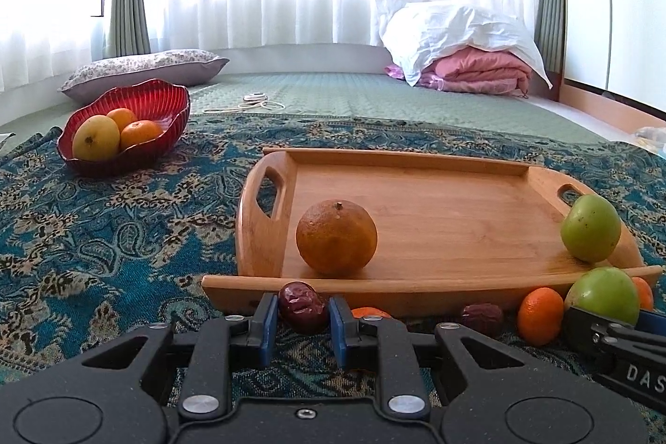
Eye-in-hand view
If someone denied that the large dull orange near (336,237) is farther from the camera than the wrinkled dark red date, would they be wrong or right? Return JSON.
=> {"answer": "wrong"}
Suppose a camera move to centre the patterned pillow near (144,66) is too large. Which side of centre will the patterned pillow near (144,66) end up on, left or right? Return JSON.
=> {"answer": "right"}
To drop the red ribbed bowl near (153,103) out of the shot soonest, which way should the camera pan, right or left? Return JSON.
=> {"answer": "right"}
